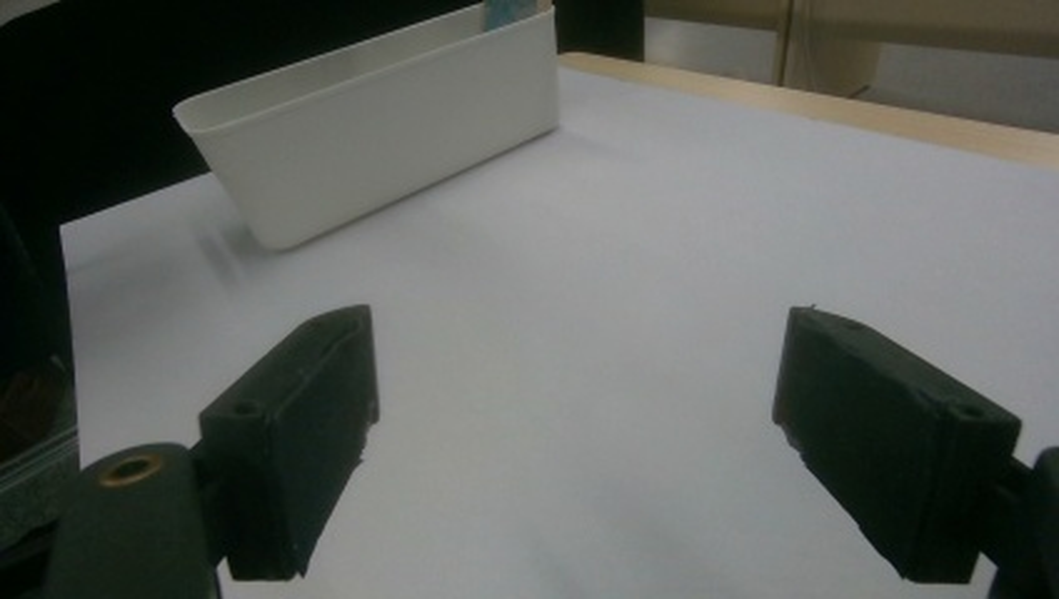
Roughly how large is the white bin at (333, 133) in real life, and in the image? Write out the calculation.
Real size ≈ 25.5 cm
Opposite edges: (220, 178), (554, 67)
Size in the image = √((554 - 220)² + (178 - 67)²) = 352 px
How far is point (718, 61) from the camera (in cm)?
250.4
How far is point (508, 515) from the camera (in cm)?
20.2
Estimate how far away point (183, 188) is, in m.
0.504
